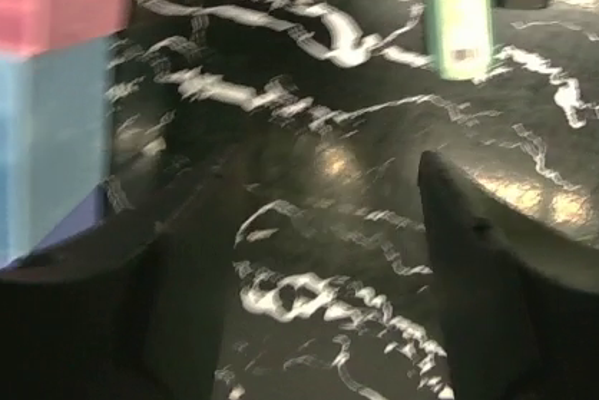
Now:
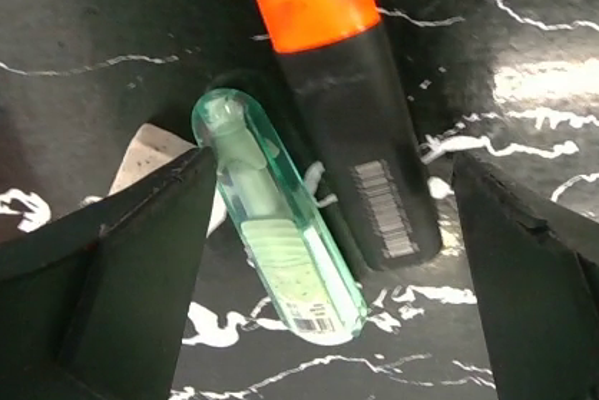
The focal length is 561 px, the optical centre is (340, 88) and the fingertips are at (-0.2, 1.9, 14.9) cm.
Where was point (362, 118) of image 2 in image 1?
out of view
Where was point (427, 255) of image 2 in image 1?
[541, 3]
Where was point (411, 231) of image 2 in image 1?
out of view
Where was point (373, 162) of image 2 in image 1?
out of view
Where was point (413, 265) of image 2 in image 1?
[528, 10]
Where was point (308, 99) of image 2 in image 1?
out of view
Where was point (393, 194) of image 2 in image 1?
out of view
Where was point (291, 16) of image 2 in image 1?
out of view
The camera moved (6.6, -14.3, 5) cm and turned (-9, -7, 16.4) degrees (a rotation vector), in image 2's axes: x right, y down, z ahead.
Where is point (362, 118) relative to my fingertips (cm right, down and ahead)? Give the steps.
Match in image 1: out of view, so can't triangulate
Depth ≈ 14.0 cm
Right of the camera = (x − centre x) × depth / focal length = (362 − 340) × 14.0 / 561 = 0.5 cm
Down from the camera = (y − centre y) × depth / focal length = (118 − 88) × 14.0 / 561 = 0.7 cm
From the fingertips = (right, down, depth) − fingertips = (0.5, 0.7, 14.0) − (-0.2, 1.9, 14.9) = (0.7, -1.2, -0.9) cm
Between the fingers? maybe
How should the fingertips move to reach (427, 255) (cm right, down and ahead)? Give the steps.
Match in image 1: (541, 3)
Lens distortion: small
Without the rotation = (541, 3) rotated by (9, 7, -16.4) degrees = (584, -166)
Shift in y = -166 − 255 = -421 px
Pixels from centre = -166 − 88 = -254 px
Depth = (focal length × move down − pixels from centre × move ahead) / shift = (561 × (-14.3) − (-254) × 5) / (-421) = (-8022.3 − (-1270)) / (-421) = -6752.3 / (-421) = 16.0 cm
Right of the camera = (x − centre x) × depth / focal length = (427 − 340) × 16.0 / 561 = 2.5 cm
Down from the camera = (y − centre y) × depth / focal length = (255 − 88) × 16.0 / 561 = 4.8 cm
From the fingertips = (right, down, depth) − fingertips = (2.5, 4.8, 16.0) − (-0.2, 1.9, 14.9) = (2.7, 2.9, 1.1) cm
Between the fingers? no
